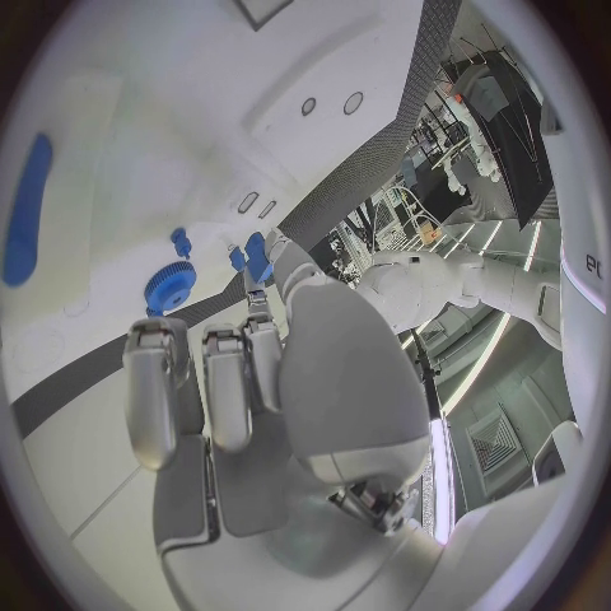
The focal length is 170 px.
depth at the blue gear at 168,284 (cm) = 14
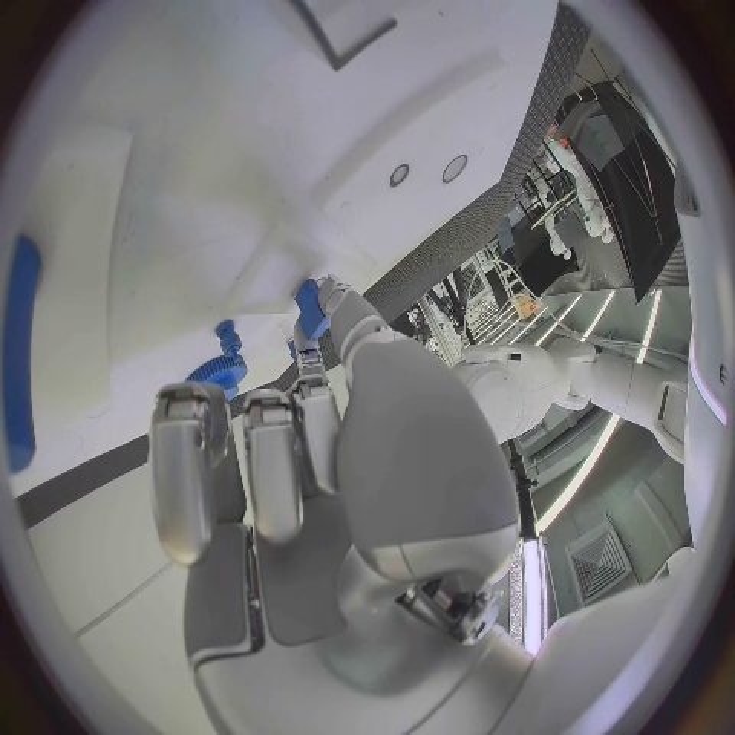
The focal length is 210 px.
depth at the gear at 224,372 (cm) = 15
